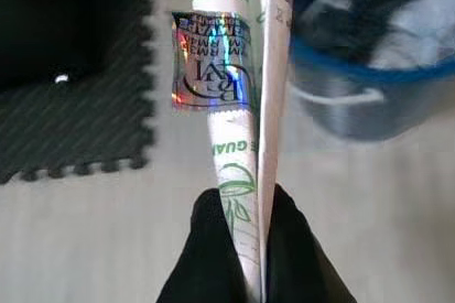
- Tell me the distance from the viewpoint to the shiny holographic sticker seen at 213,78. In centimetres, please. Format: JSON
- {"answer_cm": 8.8}
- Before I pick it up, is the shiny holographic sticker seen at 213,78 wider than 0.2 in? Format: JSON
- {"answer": true}
